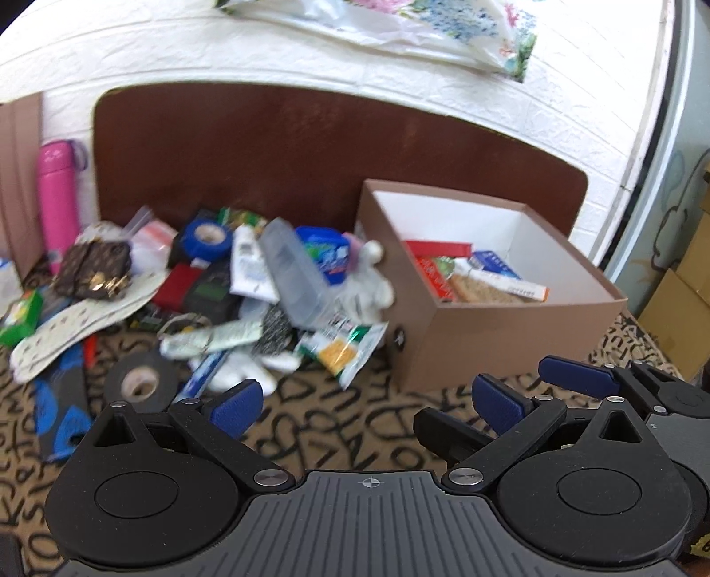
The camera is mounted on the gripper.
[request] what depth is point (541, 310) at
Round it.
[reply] 0.28 metres
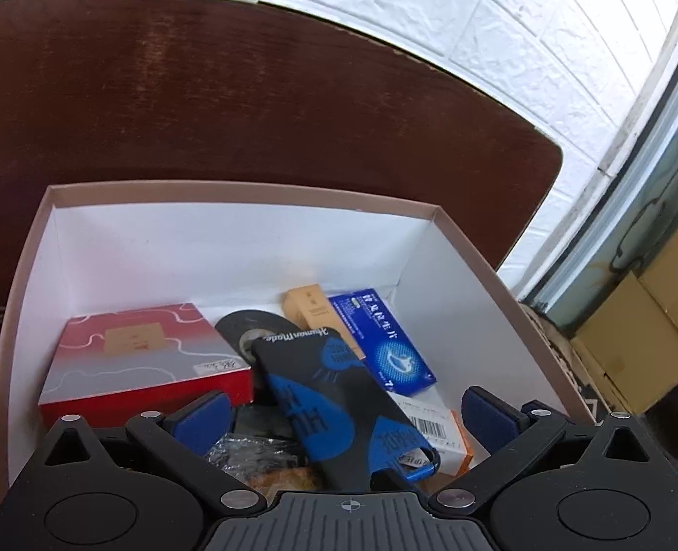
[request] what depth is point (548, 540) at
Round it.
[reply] 0.04 metres
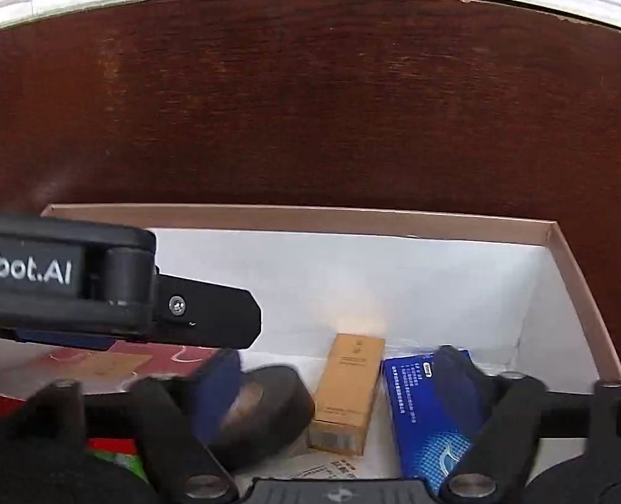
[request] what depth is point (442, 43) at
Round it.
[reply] 0.18 metres
